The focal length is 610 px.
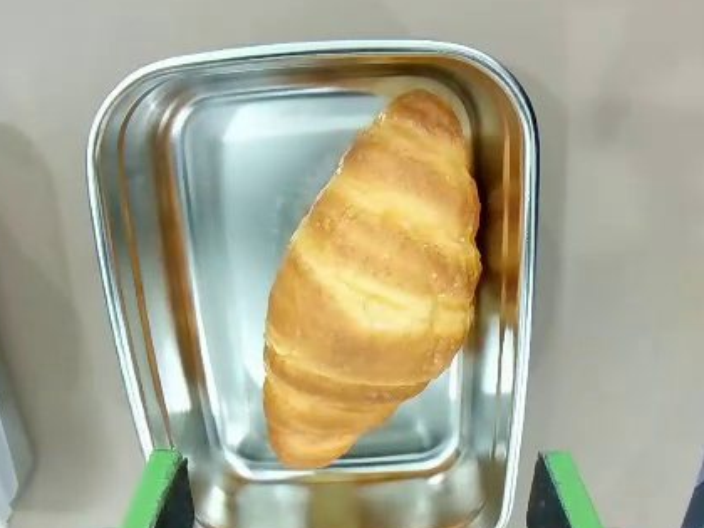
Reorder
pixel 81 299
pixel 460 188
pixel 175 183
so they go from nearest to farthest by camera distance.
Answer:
pixel 460 188 → pixel 175 183 → pixel 81 299

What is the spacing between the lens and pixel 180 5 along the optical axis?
0.200 meters

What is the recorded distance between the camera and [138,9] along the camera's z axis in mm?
199

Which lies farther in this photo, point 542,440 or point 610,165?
point 542,440

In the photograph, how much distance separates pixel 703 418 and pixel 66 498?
319 mm

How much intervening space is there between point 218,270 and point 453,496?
129 mm

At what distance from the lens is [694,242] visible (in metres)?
0.228

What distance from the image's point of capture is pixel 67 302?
0.768 feet

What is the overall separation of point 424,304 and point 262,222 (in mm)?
74

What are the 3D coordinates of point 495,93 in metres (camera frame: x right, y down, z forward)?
(0.040, -0.048, 0.164)

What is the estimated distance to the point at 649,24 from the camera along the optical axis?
0.661 feet

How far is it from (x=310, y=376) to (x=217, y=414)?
0.219 ft

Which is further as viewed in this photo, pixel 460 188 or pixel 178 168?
pixel 178 168

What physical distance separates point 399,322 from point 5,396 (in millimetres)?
178

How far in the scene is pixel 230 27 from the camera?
0.203 meters

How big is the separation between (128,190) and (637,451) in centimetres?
24.9

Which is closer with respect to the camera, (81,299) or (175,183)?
(175,183)

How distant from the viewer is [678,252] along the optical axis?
0.753 feet

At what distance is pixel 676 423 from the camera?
0.843 ft

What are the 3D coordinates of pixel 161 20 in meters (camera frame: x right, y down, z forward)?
(-0.068, -0.088, 0.201)

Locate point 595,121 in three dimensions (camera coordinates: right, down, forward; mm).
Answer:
(92, -55, 214)

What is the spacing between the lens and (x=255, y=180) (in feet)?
0.720

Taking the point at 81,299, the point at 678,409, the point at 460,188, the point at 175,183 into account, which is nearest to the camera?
the point at 460,188
